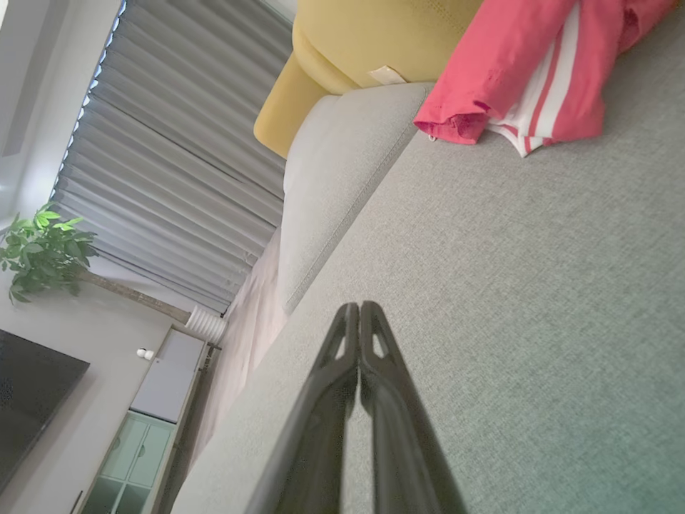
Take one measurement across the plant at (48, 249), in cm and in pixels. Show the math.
Actual size ≈ 78.3 cm
Opposite edges: (22, 301), (64, 220)
Apparent size = √((64 - 22)² + (301 - 220)²) = 91 px
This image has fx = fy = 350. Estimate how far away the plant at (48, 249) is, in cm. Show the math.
Distance = focal length · actual size / apparent size = 350 · 78.3 / 91 = 301.2 cm
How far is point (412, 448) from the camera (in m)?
0.059
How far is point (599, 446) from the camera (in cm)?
12.4
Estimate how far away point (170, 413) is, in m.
2.433
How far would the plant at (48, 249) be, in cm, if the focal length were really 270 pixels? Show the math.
Distance = focal length · actual size / apparent size = 270 · 78.3 / 91 = 232.3 cm
